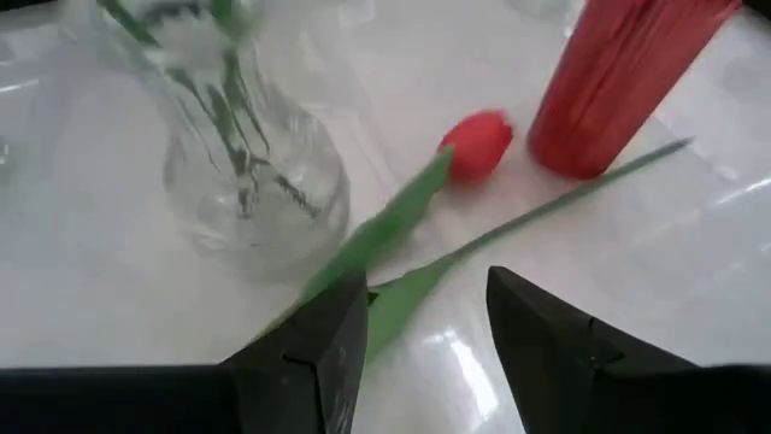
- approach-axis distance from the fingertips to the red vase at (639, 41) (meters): 0.080
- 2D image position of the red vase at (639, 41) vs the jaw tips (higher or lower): higher
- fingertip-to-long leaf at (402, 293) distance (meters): 0.092
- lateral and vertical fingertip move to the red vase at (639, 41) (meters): 0.092 right, 0.068 up
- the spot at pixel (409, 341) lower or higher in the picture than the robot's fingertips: lower
